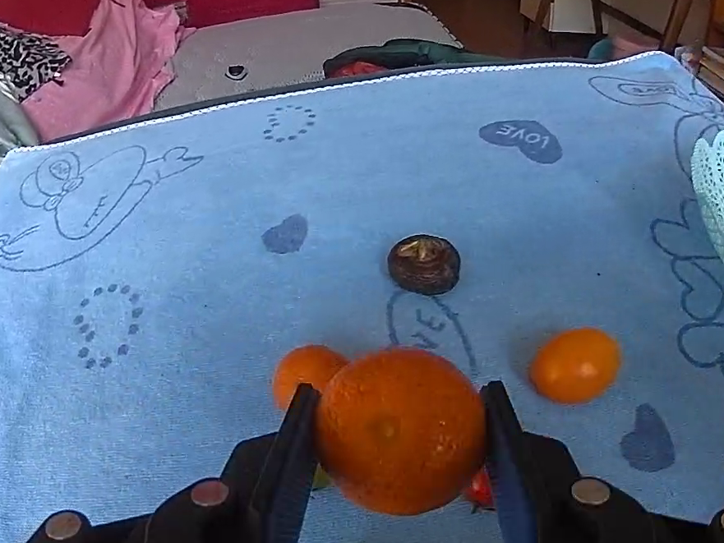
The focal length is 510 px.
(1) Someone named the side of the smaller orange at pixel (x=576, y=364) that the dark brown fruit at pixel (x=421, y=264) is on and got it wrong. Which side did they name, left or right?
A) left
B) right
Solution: B) right
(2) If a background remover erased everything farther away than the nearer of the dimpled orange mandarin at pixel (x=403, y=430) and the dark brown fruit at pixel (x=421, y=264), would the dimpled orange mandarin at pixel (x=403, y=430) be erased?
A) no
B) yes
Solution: A) no
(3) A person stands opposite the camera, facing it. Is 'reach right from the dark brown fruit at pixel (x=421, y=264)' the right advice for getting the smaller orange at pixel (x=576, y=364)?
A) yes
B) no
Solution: B) no
